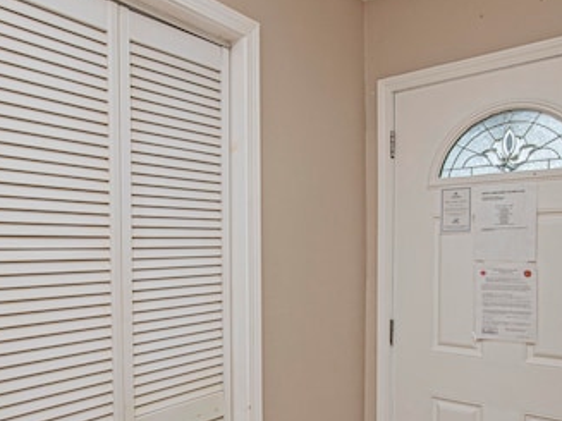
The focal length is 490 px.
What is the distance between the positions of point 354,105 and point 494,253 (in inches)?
34.7

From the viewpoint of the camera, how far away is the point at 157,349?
4.63ft

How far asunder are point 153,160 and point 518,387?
1.56m

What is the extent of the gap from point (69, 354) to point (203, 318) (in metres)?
0.46

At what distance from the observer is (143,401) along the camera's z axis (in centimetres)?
136

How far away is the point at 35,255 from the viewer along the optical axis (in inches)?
45.6

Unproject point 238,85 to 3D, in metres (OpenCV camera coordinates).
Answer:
(-0.14, -0.41, 1.70)

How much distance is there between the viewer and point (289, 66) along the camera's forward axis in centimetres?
191

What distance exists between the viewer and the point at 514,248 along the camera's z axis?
1.84 m

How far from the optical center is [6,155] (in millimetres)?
1135

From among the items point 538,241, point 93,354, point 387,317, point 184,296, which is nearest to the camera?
point 93,354

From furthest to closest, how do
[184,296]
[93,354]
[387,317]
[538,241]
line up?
[387,317]
[538,241]
[184,296]
[93,354]

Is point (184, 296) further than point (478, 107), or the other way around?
point (478, 107)

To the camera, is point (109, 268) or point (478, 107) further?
point (478, 107)

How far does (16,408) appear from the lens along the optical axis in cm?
109

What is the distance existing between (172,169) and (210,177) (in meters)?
0.15

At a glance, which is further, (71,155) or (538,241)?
(538,241)

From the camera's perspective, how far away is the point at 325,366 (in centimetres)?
198

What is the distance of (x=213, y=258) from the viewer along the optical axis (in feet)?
5.31

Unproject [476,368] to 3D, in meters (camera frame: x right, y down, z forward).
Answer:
(0.78, 0.64, 1.89)

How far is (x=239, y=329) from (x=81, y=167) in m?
0.73

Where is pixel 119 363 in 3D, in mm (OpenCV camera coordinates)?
(-447, 427, 1303)

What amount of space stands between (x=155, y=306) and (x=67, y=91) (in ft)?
2.03
